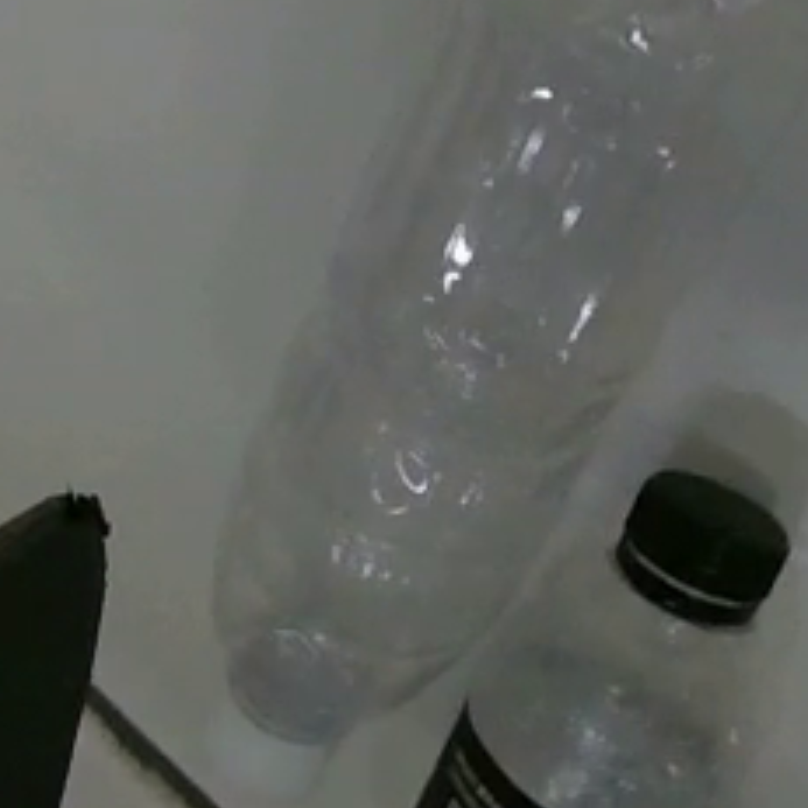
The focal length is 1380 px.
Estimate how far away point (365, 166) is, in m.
0.30
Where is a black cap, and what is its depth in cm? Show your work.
Location: (697, 550)
Edges: (631, 516), (772, 586)
Size in pixels = √((772 − 631)² + (586 − 516)²) = 157 px
True size ≈ 3.0 cm
Distance from the camera = focal length × true size ÷ size in pixels = 1380 × 3.0 ÷ 157 = 26.4 cm
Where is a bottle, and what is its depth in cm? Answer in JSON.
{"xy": [582, 795], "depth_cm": 26.1}
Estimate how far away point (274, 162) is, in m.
0.31
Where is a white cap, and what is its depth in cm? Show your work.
Location: (264, 764)
Edges: (207, 731), (314, 783)
Size in pixels = √((314 − 207)² + (783 − 731)²) = 119 px
True size ≈ 2.7 cm
Distance from the camera = focal length × true size ÷ size in pixels = 1380 × 2.7 ÷ 119 = 31.3 cm
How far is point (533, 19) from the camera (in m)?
0.28
